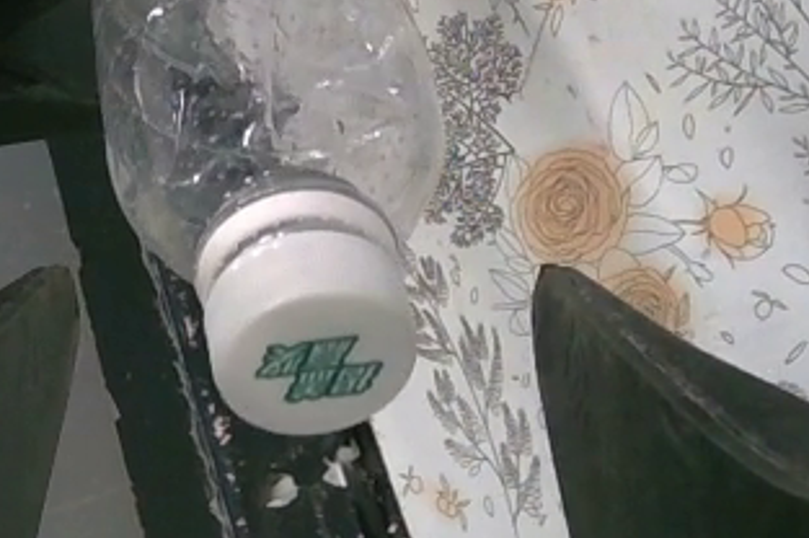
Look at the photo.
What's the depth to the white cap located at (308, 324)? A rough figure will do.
14 centimeters.
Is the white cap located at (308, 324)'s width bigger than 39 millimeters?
No.
